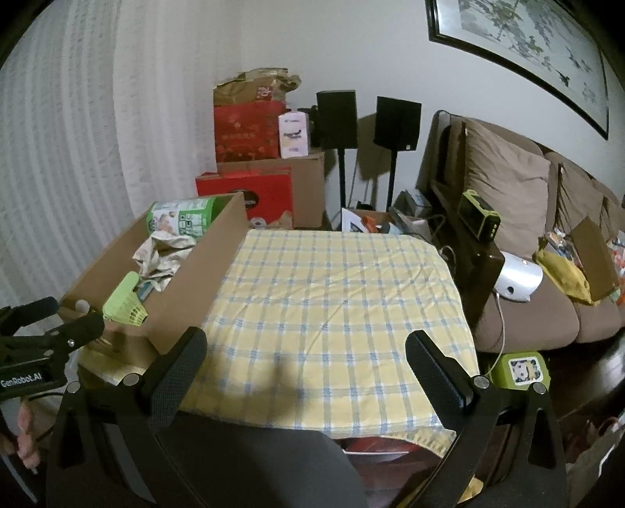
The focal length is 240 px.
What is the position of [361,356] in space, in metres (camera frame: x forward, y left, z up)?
(0.271, -0.066, -0.119)

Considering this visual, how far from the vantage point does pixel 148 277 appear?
14.69 inches

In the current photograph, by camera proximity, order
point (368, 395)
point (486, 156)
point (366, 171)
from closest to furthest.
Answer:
point (368, 395) → point (486, 156) → point (366, 171)

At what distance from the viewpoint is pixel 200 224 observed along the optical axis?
1.318ft

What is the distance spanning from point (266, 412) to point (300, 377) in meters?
0.058

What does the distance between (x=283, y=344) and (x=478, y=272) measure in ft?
1.635

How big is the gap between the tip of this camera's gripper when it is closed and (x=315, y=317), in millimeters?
201

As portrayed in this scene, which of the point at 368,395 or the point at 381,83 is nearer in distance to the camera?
the point at 368,395

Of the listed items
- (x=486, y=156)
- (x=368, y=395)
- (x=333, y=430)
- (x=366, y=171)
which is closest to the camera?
(x=333, y=430)

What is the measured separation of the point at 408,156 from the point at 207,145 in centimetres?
91.9

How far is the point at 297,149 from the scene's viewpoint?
770 millimetres

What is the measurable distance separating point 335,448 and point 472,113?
135.7cm

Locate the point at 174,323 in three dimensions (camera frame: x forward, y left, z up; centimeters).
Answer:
(23.6, 15.0, -7.4)

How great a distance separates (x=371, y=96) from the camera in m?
0.896

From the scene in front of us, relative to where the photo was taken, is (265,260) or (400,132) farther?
(400,132)

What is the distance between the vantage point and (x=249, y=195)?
73.2 centimetres

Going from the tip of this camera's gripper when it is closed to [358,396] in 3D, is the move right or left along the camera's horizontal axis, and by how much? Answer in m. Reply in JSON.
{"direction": "right", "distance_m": 0.055}

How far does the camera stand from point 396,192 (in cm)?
116.2

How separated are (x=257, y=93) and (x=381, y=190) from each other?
0.784 m

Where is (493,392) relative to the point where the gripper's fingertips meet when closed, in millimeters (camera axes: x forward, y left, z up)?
(-78, -60, -8)

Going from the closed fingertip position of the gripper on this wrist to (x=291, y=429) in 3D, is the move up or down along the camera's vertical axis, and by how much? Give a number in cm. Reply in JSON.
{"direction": "down", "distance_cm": 13.5}

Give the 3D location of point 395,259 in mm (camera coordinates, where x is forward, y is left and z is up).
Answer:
(432, -166, -2)

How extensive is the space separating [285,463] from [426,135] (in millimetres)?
1268

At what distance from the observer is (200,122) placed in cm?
63.8

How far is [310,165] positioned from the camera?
29.61 inches

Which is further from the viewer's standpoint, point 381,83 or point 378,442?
point 381,83

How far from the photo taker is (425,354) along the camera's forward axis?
0.083m
